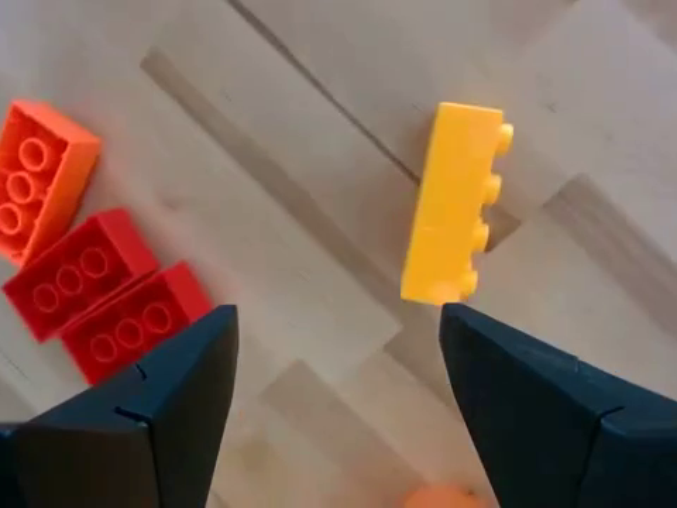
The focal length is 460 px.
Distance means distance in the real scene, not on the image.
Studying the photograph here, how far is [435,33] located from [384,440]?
0.542ft

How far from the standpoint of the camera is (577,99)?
0.533 ft

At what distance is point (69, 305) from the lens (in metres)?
0.193

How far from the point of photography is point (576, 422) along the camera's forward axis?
0.069 meters

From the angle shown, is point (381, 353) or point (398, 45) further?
point (381, 353)

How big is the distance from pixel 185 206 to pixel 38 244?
6.7 centimetres

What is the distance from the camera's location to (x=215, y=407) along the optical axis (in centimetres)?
8.5

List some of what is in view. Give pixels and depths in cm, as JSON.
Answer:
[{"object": "yellow block", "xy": [459, 205], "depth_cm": 14.7}]

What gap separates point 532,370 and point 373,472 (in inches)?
5.97

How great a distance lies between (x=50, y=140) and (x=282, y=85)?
0.323 ft

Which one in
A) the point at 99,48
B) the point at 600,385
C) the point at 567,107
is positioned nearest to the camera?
the point at 600,385

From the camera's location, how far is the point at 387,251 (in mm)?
185

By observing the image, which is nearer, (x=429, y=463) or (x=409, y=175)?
(x=409, y=175)

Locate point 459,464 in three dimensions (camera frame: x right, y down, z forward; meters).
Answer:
(0.051, 0.090, 0.199)

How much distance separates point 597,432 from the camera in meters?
0.065

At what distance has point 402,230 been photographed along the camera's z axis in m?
0.182

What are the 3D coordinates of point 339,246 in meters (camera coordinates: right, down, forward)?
(0.000, -0.003, 0.188)

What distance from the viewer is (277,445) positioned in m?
0.213
